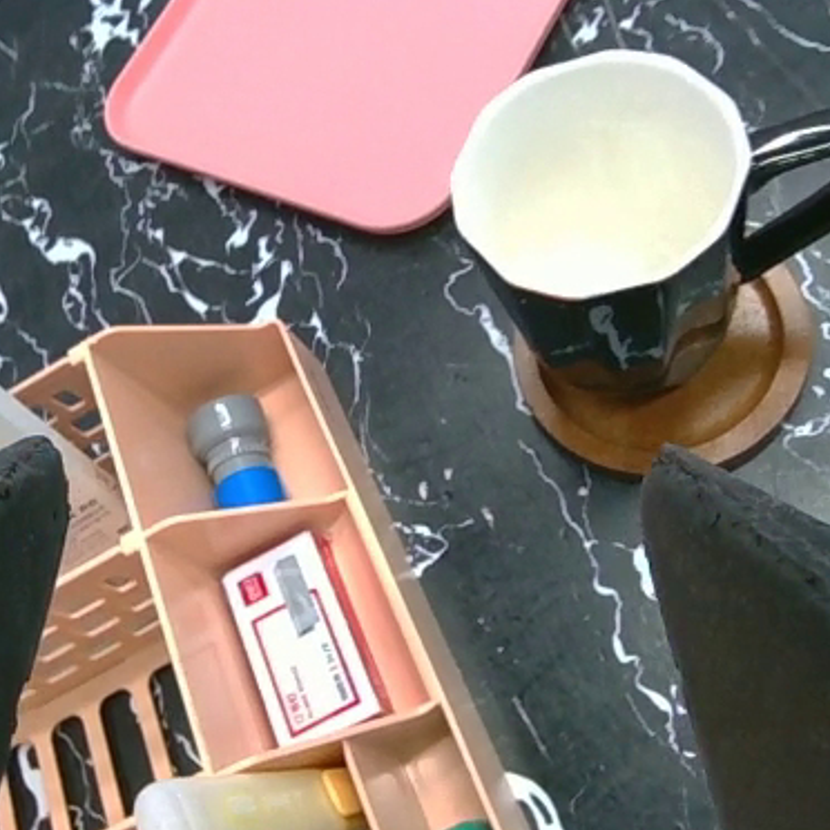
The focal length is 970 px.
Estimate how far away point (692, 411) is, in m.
0.349
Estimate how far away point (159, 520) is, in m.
0.331
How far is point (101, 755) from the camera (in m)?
0.376
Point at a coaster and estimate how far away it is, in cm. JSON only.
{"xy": [721, 411], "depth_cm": 34.5}
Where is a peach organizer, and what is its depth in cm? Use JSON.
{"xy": [184, 371], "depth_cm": 38.9}
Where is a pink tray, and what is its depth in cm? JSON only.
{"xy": [360, 14], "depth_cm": 49.9}
